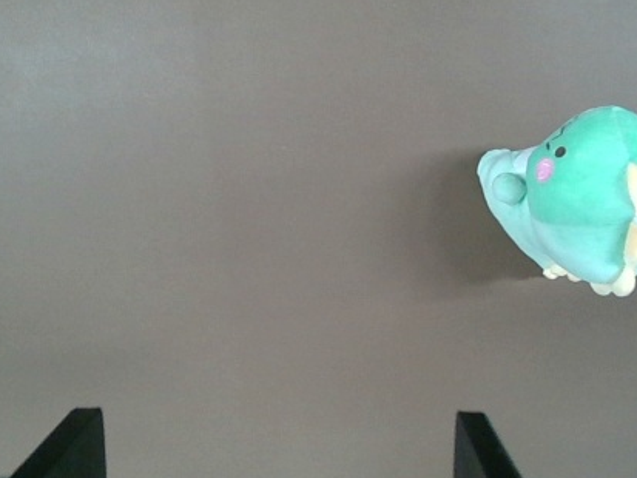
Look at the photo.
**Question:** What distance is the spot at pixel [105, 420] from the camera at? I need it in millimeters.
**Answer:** 635

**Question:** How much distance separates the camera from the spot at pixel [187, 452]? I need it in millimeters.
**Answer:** 640

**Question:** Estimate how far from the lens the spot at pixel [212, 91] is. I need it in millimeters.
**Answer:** 559

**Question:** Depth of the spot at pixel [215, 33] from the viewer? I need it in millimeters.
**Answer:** 547

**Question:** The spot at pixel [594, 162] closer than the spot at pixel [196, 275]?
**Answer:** Yes.

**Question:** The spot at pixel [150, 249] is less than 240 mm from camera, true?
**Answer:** No.

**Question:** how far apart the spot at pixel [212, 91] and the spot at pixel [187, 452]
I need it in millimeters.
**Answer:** 375

